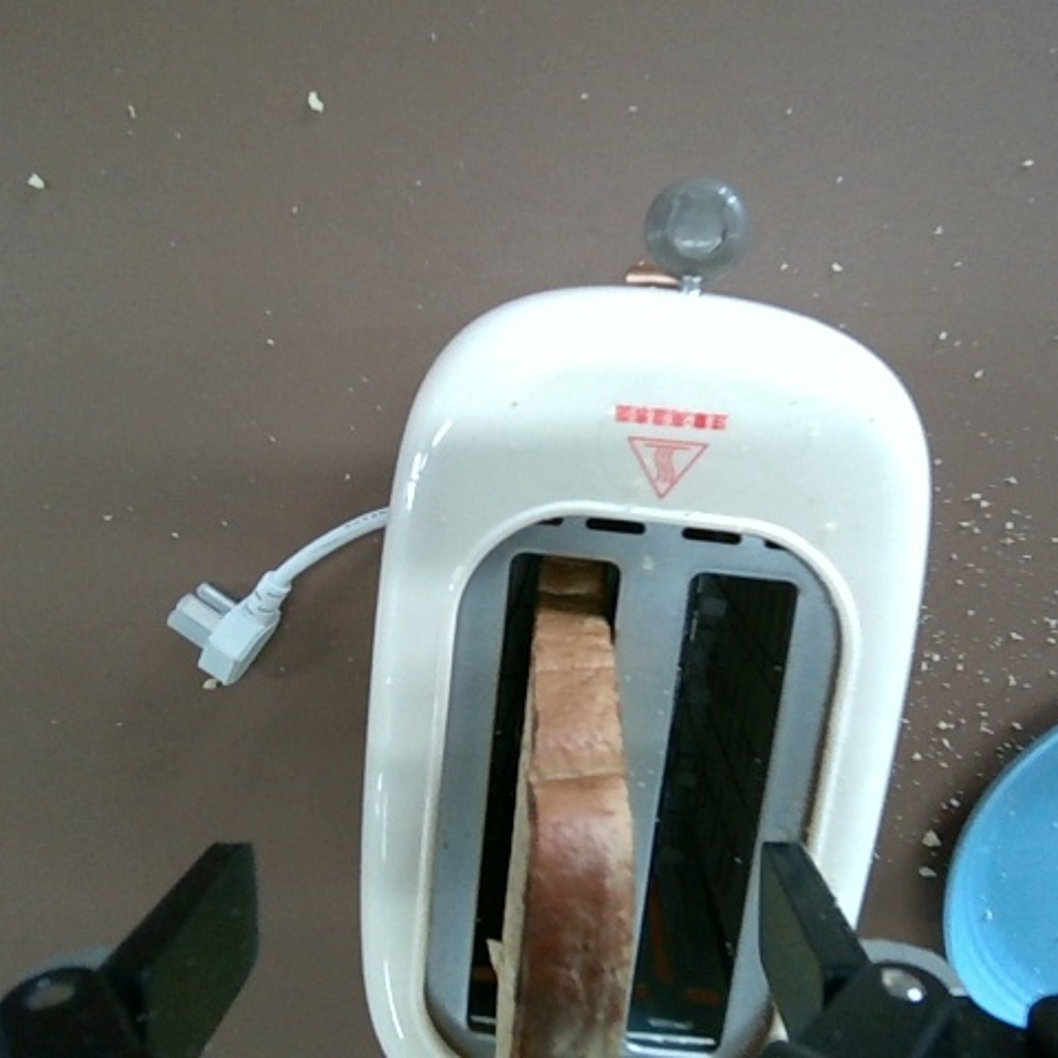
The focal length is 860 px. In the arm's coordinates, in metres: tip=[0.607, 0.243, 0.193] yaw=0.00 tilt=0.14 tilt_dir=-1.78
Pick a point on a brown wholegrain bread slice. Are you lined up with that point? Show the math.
Brown wholegrain bread slice: at (565, 959)
Going straight down, the gripper lands at: (511, 861)
Error right in the picture ≈ 0.011 m
Error up in the picture ≈ 0.002 m
Picture right, in the arm's axes = (cos(yaw), sin(yaw)) = (cos(0.00), sin(0.00)) = (1.000, 0.000)
Picture up, in the arm's axes = (-sin(yaw), cos(yaw)) = (0.000, 1.000)
Move = error right * picture right + error up * picture up = 0.011 * (1.000, 0.000) + 0.002 * (0.000, 1.000) = (0.011, 0.002) m
Goal = tip + move = (0.607, 0.243) + (0.011, 0.002) = (0.618, 0.245) m
Length of the move = sqrt(0.011^2 + 0.002^2) = 0.011 m
Lined up (within 0.02 m)? 0.011 < 0.02, so yes
